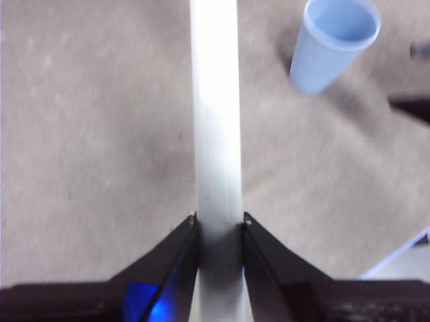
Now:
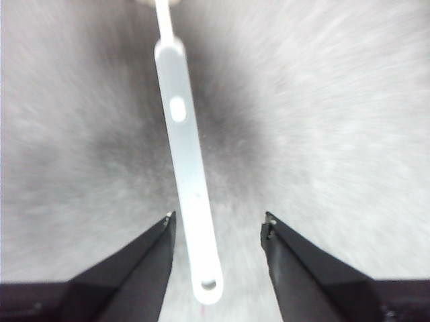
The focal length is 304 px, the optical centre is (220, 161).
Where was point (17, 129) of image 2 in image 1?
[89, 147]
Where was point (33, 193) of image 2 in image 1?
[103, 176]
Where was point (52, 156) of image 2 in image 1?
[109, 156]
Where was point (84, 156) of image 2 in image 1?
[125, 153]
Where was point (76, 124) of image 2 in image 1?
[118, 138]
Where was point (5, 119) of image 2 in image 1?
[82, 144]
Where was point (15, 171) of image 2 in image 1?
[92, 167]
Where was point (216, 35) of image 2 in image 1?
[180, 80]
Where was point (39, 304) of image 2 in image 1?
on the gripper
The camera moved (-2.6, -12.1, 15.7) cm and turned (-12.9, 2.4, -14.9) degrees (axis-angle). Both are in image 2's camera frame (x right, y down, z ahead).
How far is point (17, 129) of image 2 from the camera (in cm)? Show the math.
Same point in image 1: (89, 147)
Lens distortion: small
With the camera's turn undone = (89, 147) rotated by (12.9, -2.4, 14.9) degrees = (85, 38)
Parallax in y = 38 - 129 = -91 px
Pixels from centre = 38 - 161 = -123 px
Depth = (focal length * move down - pixels from centre * move ahead) / parallax = (304 * (-12.1) - (-123) * 15.7) / (-91) = (-3678.4 - (-1931.1)) / (-91) = -1747.3 / (-91) = 19.2 cm
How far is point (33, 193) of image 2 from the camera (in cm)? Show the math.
Same point in image 1: (103, 176)
Lens distortion: small
With the camera's turn undone = (103, 176) rotated by (12.9, -2.4, 14.9) degrees = (94, 73)
Parallax in y = 73 - 193 = -120 px
Pixels from centre = 73 - 161 = -88 px
Depth = (focal length * move down - pixels from centre * move ahead) / parallax = (304 * (-12.1) - (-88) * 15.7) / (-120) = (-3678.4 - (-1381.6)) / (-120) = -2296.8 / (-120) = 19.1 cm
